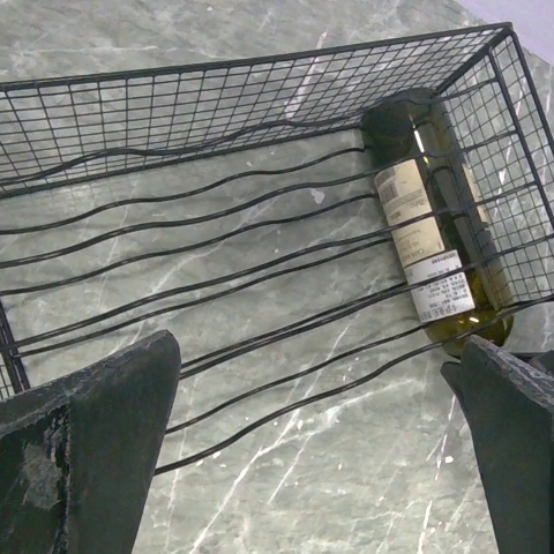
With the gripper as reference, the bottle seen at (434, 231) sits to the right.
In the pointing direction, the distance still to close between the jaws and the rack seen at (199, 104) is 28.1cm.
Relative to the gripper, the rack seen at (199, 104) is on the left.
